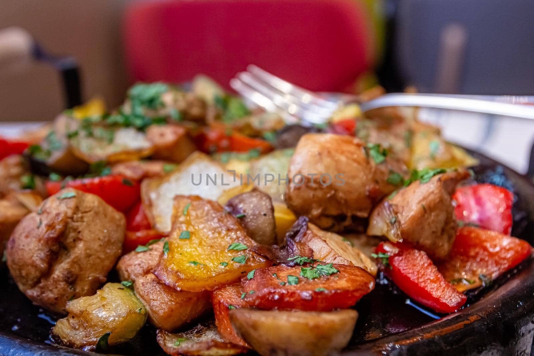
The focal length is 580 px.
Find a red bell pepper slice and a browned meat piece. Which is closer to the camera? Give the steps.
Red bell pepper slice: at (103, 189), depth ≈ 20.1 cm
Browned meat piece: at (65, 248), depth ≈ 17.2 cm
Comparison: 17.2 < 20.1
Answer: browned meat piece
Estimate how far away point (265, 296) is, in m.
0.139
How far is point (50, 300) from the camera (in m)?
0.167
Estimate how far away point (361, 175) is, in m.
0.187
